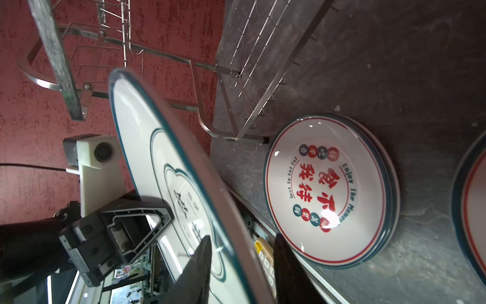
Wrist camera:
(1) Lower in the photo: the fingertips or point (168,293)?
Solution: In the photo, point (168,293) appears lower than the fingertips.
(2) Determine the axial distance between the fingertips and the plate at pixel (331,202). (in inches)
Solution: That'd be 4.5 in.
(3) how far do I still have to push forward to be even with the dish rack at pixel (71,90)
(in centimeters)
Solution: 13.8 cm ahead.
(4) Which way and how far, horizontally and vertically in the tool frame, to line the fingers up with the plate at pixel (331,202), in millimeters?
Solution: Move the gripper 128 mm right and 80 mm down.
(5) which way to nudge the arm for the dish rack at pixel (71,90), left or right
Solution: It's left for the dish rack at pixel (71,90).
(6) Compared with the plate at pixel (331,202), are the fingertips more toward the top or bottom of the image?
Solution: The fingertips are nearer the bottom of the image than the plate at pixel (331,202).
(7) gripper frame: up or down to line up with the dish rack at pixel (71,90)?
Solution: It's up.
